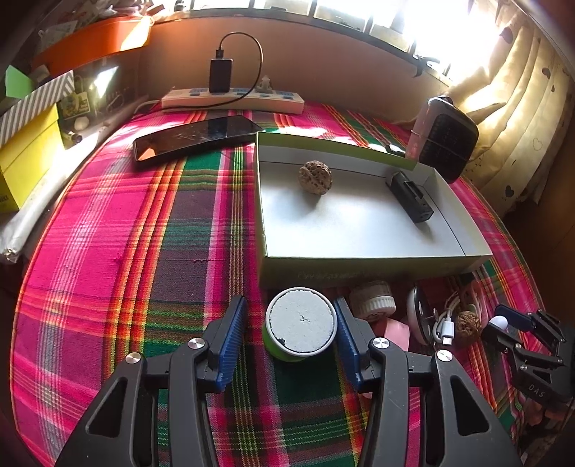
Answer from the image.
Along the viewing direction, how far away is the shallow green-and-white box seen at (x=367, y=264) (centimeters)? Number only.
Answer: 12.5
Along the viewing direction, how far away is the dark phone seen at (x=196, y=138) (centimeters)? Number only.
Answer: 21.6
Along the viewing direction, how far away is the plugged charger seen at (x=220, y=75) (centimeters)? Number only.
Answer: 28.3
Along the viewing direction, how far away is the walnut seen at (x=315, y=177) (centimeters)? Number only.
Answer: 18.1
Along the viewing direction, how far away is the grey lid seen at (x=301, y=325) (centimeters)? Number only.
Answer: 9.5
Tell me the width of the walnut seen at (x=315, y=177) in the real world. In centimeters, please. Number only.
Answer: 3.1
